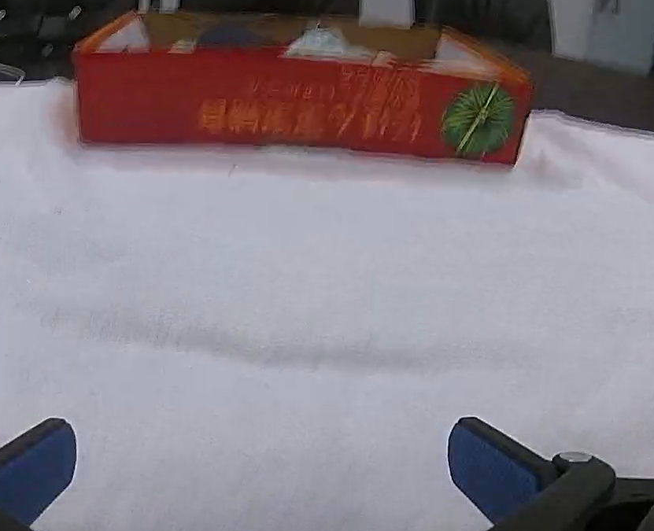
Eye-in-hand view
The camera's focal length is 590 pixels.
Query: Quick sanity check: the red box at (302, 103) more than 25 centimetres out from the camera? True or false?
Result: true
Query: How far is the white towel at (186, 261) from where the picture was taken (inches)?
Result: roughly 10.4 inches
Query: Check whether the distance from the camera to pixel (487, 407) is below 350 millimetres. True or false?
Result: true
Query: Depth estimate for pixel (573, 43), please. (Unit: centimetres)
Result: roughly 297.5 centimetres
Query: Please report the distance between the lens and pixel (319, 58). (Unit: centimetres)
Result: roughly 36.4 centimetres
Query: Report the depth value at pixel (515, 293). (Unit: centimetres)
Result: roughly 27.5 centimetres
